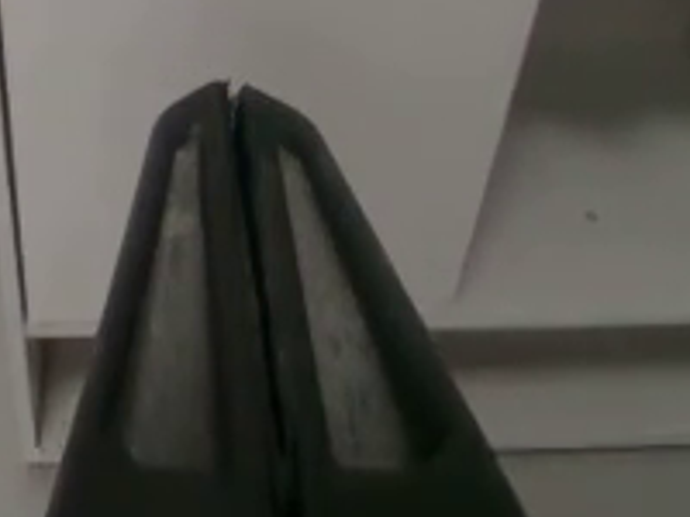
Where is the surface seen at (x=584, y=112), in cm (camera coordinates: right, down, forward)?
(17.3, -11.1, 88.4)

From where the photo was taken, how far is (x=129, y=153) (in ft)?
1.856

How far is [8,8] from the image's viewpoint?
491 mm

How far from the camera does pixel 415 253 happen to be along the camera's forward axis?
668 millimetres

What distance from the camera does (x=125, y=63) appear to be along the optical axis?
529 millimetres

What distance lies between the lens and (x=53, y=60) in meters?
0.517

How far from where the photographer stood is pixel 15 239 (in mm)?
587

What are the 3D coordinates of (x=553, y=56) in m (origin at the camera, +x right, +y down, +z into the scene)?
(0.157, -0.159, 0.917)

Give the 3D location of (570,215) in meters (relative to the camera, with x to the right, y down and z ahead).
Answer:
(0.149, -0.031, 0.814)

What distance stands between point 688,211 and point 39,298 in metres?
0.452

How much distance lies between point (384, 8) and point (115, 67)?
13.1cm

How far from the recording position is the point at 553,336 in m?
0.906

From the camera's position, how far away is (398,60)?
1.856ft

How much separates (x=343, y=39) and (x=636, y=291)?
0.318m

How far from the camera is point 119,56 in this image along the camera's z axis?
52.5 centimetres
